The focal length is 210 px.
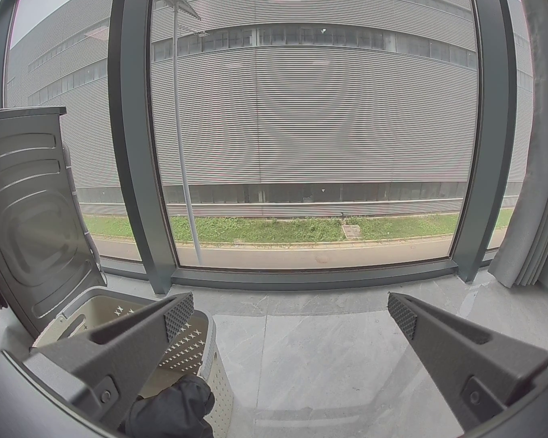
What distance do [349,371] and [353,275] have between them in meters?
0.437

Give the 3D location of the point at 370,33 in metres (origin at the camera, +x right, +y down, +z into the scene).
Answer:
(0.348, -0.661, 0.523)

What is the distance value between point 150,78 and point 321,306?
3.780 feet

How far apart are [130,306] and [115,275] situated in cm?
76.6

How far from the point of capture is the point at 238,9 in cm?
51.0

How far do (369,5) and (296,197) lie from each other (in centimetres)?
80.9

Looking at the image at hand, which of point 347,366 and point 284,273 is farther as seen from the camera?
point 284,273

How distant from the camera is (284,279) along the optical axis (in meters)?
0.942

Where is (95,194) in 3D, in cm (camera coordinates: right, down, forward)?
(-92.1, -9.7, 88.0)

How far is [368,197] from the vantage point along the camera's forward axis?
0.808m

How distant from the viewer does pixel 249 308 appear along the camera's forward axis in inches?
33.29

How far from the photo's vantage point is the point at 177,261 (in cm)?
99.5

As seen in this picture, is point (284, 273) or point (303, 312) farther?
point (284, 273)

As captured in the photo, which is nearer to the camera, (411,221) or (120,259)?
(411,221)

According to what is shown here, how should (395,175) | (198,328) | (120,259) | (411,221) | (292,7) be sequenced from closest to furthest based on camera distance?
(198,328) < (292,7) < (395,175) < (411,221) < (120,259)

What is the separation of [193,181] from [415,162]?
3.023 feet

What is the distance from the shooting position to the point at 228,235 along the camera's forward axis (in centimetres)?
91.8

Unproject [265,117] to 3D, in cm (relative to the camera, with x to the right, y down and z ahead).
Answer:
(-3.2, -36.4, 69.3)

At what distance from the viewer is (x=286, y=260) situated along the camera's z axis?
96.2 centimetres

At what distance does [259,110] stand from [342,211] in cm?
51.9

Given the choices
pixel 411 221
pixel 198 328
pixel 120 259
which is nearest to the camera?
pixel 198 328

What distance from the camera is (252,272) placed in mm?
986

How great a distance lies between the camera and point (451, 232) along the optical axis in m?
0.867
